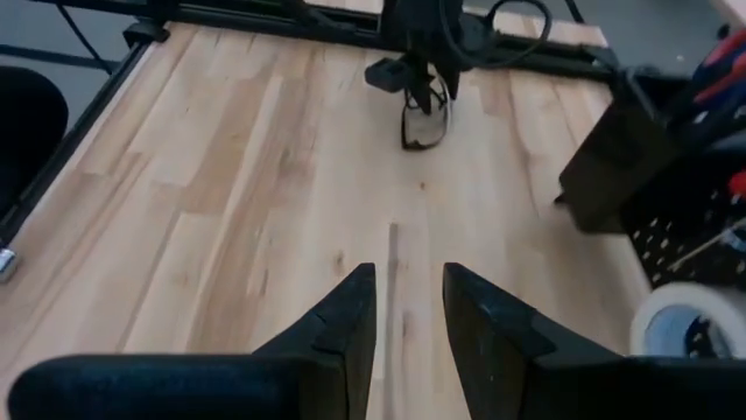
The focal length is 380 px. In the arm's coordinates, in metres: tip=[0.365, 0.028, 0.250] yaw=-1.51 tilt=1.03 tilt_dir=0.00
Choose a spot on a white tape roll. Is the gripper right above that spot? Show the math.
White tape roll: pixel (680, 302)
Going straight down, the gripper lands: below the image
Error right in the image ≈ 0.261 m
Error up in the image ≈ 0.080 m
Image right, in the arm's axes = (cos(yaw), sin(yaw)) = (cos(-1.51), sin(-1.51)) = (0.061, -0.998)
Image up, in the arm's axes = (-sin(yaw), cos(yaw)) = (0.998, 0.061)
Move = error right * image right + error up * image up = 0.261 * (0.061, -0.998) + 0.080 * (0.998, 0.061) = (0.096, -0.256) m
New position = tip + move = (0.365, 0.028) + (0.096, -0.256) = (0.461, -0.228) m
Distance to move = sqrt(0.096^2 + (-0.256)^2) = 0.273 m
Lined up (within 0.02 m)? 0.273 >= 0.02, so no
